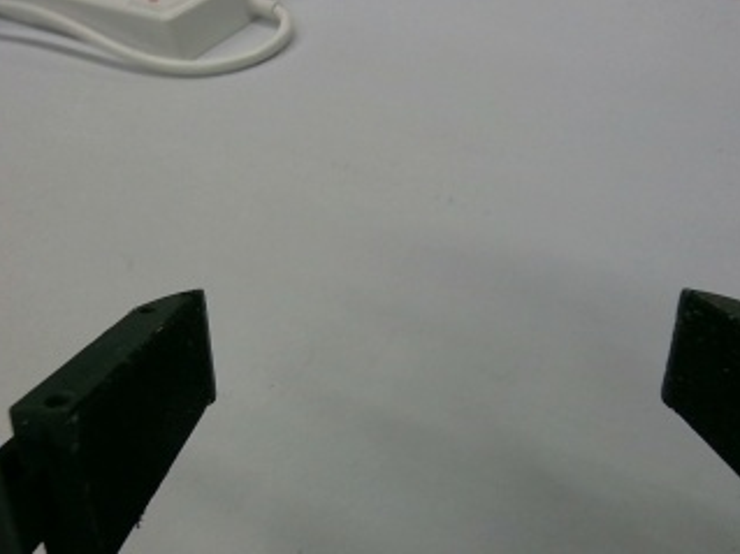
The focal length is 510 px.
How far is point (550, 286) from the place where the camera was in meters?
0.162

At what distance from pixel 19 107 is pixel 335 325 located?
0.214 m

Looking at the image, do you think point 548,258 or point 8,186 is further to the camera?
point 8,186

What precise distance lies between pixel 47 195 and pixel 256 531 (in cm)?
16.5

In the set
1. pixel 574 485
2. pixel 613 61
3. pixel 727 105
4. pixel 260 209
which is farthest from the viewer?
pixel 613 61

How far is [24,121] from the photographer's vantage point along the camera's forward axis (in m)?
0.246

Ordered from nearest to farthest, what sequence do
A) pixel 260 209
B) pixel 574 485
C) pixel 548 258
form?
pixel 574 485 → pixel 548 258 → pixel 260 209

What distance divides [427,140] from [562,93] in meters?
0.076

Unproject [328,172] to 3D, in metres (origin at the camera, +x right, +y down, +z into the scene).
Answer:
(-0.017, -0.043, 0.208)

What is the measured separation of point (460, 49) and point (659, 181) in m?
0.134

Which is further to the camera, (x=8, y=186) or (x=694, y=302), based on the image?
(x=8, y=186)

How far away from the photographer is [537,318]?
154 mm

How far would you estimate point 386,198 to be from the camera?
0.195m

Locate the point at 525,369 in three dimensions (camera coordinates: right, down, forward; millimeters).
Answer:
(45, 27, 143)

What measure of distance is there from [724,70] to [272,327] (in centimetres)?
25.6

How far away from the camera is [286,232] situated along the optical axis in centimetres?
18.5

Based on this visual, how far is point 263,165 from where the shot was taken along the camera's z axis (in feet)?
0.699

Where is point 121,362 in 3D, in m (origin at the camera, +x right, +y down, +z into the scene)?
(-0.033, 0.011, 0.068)

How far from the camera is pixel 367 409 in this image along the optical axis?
138 mm

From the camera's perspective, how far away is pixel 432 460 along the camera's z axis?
0.420 feet

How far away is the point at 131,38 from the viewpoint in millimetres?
276

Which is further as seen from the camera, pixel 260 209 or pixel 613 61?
pixel 613 61

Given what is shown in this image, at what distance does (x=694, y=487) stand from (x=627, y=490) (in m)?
0.016
